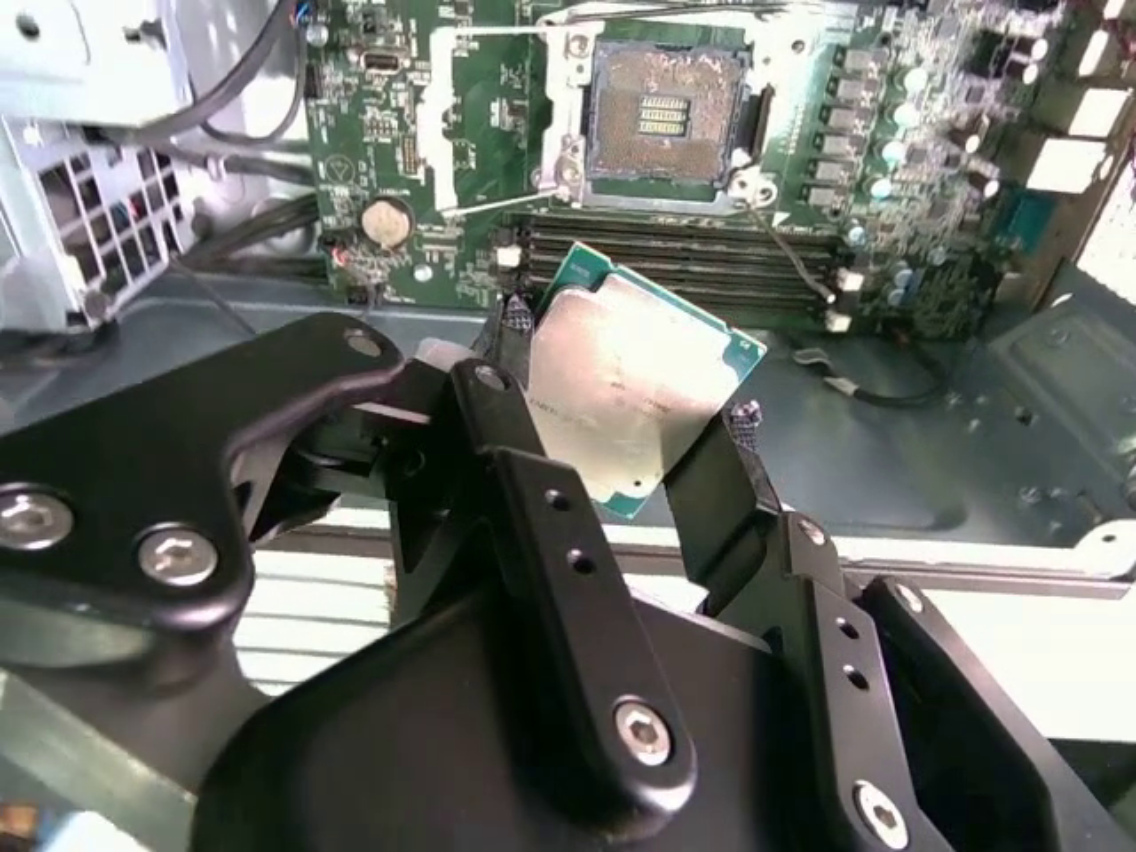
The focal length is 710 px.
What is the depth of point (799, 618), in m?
0.10
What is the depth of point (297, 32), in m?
0.26
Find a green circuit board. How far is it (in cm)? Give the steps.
Position in the image: (858, 93)
Opposite edges: (316, 168), (1000, 168)
Size in the image = 1000 − 316 = 684 px
True size ≈ 28.1 cm
Depth = focal length × true size / size in the image = 710 × 28.1 / 684 = 29.2 cm
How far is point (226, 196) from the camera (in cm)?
31.9
